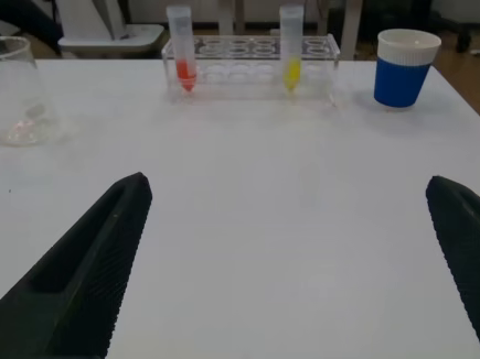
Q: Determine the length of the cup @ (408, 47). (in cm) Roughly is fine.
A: 10 cm
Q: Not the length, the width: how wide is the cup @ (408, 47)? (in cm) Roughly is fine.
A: 7 cm
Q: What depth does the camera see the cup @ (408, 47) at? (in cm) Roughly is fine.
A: 44 cm
